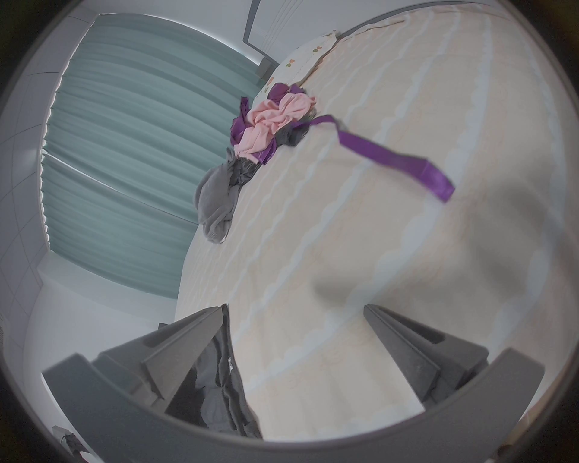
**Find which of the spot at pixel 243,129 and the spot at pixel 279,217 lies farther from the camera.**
The spot at pixel 243,129.

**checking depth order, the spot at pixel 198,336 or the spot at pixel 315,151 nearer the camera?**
The spot at pixel 198,336.

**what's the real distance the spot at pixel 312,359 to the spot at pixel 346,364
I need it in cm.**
Approx. 3.1 cm.

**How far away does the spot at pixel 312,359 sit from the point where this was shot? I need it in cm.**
Approx. 10.3 cm.

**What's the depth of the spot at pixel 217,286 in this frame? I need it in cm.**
Approx. 33.0 cm.

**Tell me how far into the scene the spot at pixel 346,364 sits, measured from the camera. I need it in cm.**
Approx. 8.3 cm.

